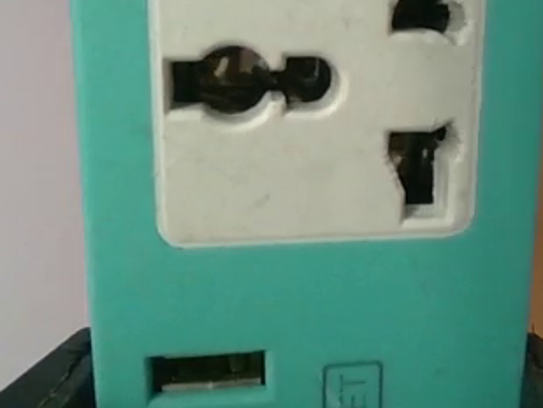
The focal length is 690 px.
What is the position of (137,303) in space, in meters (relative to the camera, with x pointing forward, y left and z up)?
(0.078, 0.015, -0.011)

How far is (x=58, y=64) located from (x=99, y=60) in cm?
53.1

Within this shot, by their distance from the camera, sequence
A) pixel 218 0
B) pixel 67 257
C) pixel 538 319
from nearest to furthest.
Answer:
pixel 218 0, pixel 538 319, pixel 67 257

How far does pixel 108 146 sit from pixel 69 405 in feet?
0.10

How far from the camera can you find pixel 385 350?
0.258 feet

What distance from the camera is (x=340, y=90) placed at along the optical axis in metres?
0.07

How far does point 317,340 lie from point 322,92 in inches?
1.08

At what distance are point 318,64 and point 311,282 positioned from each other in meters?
0.02

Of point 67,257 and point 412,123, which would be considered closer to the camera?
point 412,123

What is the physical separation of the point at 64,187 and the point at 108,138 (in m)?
0.51

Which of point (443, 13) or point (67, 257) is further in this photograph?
point (67, 257)

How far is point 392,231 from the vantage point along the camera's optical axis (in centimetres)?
7.5

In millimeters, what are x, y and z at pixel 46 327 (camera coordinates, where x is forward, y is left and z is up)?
(554, 174, -94)

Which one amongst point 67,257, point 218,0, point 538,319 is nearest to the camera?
point 218,0

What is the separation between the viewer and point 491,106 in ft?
0.24

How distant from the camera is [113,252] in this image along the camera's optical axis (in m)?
0.08

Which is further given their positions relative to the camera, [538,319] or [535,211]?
[538,319]

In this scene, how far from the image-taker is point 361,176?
0.241 ft

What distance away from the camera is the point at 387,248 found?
76 mm

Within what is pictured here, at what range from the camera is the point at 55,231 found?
1.837ft

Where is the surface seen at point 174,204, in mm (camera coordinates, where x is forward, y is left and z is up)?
(74, 10, 0)

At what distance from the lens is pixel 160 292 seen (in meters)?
0.08

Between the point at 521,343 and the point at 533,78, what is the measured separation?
0.03m
